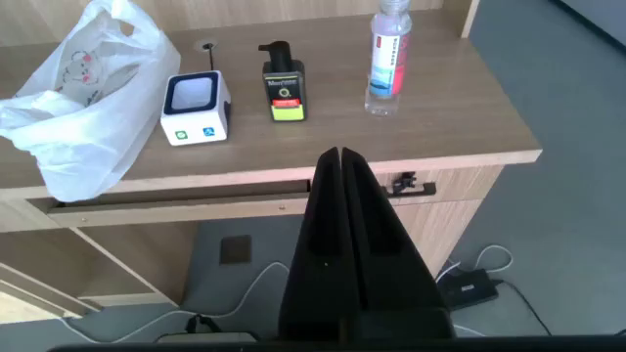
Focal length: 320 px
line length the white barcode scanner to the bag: 25 cm
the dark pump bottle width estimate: 6 cm
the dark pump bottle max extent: 13 cm
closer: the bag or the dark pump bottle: The dark pump bottle
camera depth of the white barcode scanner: 51 cm
